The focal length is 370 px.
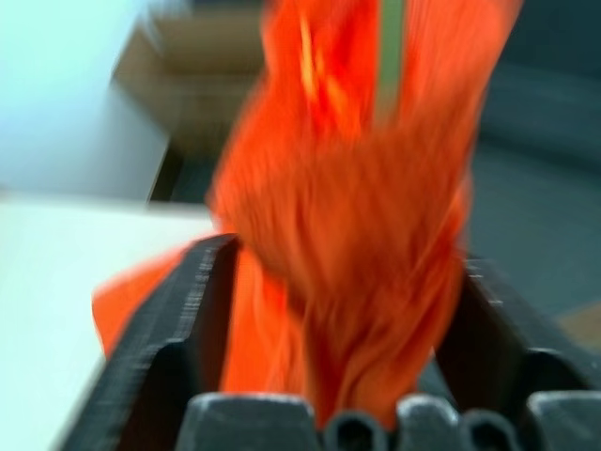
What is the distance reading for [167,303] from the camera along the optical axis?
0.07 metres

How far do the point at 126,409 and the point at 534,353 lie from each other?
0.214ft

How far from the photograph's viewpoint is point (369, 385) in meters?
0.07

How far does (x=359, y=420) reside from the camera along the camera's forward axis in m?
0.06

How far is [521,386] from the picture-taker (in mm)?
63

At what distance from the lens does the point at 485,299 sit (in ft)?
0.22

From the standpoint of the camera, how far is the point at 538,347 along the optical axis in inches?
2.37

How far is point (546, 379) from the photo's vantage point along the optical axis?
0.06 meters

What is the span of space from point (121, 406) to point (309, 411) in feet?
0.09

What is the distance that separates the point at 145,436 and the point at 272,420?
2.1cm

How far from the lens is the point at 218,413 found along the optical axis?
5.4 centimetres

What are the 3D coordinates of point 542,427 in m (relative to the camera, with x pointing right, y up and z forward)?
(0.036, -0.029, 0.053)

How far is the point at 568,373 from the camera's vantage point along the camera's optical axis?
0.06 meters

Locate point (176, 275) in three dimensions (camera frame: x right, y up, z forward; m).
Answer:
(-0.024, -0.010, 0.073)

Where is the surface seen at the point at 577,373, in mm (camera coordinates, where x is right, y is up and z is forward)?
(44, -24, 58)

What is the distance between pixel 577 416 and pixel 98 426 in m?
0.07
